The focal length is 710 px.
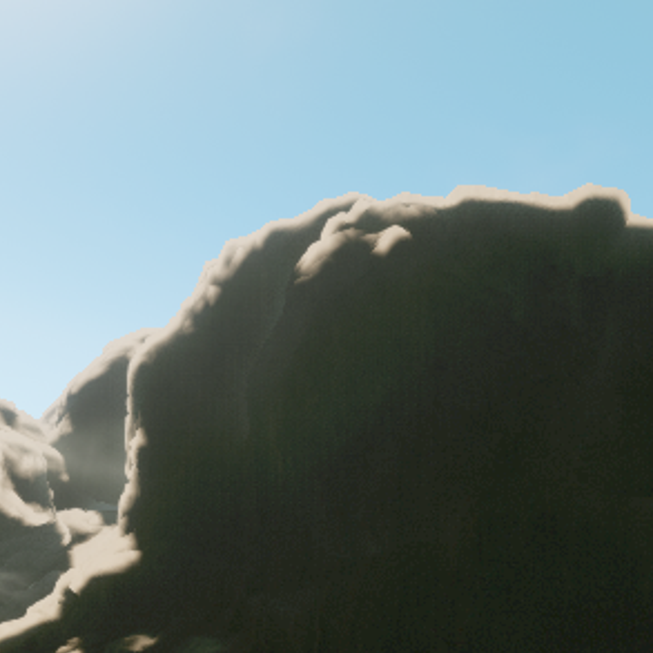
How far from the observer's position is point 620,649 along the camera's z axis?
29.9 meters

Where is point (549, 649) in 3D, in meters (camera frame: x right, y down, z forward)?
(8.49, 12.94, 30.21)

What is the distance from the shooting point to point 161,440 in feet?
110

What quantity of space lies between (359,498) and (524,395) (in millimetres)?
8250

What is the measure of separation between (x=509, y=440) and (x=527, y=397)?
1931 mm

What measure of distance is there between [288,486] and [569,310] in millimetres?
14872

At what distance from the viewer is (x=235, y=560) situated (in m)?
33.5

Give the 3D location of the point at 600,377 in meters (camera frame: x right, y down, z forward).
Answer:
(12.01, 2.47, 35.61)

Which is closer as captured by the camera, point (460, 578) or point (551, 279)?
point (460, 578)

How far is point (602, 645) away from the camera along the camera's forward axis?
3003 centimetres

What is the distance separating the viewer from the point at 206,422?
34.4m

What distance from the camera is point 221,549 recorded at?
3338cm

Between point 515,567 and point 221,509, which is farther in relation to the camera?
point 221,509

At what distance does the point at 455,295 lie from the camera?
3191cm

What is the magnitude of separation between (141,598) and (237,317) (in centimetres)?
1396

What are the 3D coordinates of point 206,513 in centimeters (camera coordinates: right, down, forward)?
(-591, 906, 3345)

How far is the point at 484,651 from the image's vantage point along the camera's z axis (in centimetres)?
3035

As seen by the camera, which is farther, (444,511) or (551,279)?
(551,279)

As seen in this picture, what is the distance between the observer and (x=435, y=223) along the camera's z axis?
33.3 metres

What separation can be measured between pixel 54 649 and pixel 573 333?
88.4ft

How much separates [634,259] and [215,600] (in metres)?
25.1
